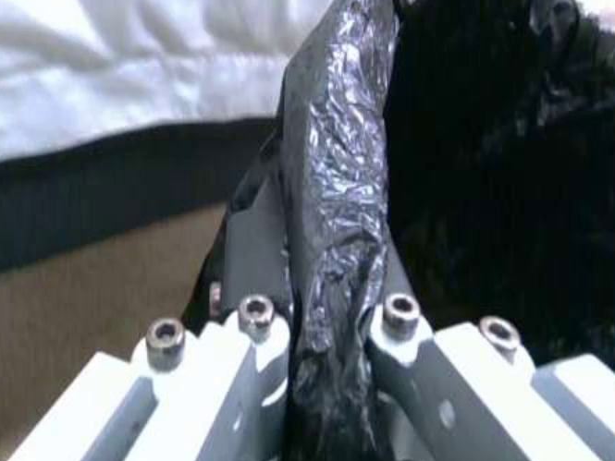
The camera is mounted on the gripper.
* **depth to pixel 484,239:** 24.9 cm
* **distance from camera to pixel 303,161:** 11.0 cm
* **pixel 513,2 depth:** 17.1 cm
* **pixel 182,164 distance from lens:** 32.4 cm
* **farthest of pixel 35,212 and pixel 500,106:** pixel 35,212
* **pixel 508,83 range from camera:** 20.0 cm
